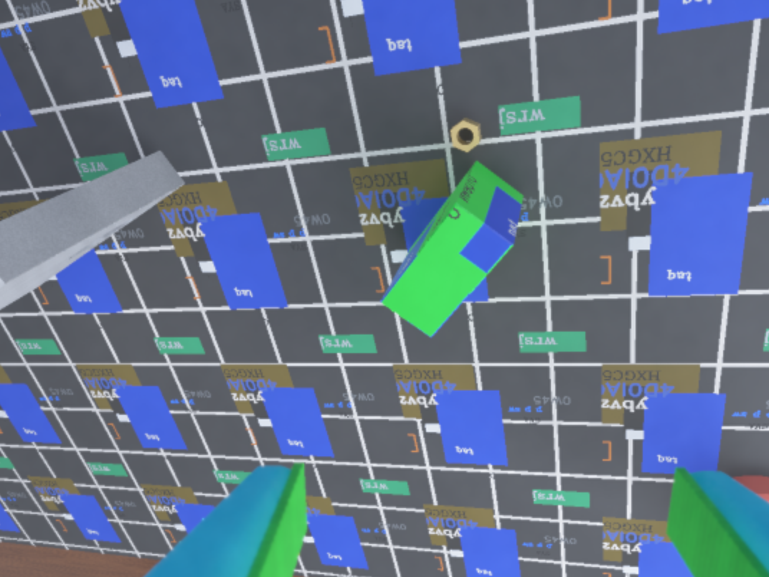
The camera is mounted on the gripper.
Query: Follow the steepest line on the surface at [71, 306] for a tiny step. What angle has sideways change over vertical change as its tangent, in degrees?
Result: approx. 90 degrees
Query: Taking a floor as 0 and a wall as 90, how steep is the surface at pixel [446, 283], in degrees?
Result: approx. 0 degrees
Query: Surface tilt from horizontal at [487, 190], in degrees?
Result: approx. 90 degrees
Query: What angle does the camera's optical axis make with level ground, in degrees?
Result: approx. 57 degrees
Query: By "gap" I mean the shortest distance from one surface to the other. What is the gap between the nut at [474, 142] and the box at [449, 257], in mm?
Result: approx. 8 mm
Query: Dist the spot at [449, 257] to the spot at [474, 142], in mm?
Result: approx. 80 mm
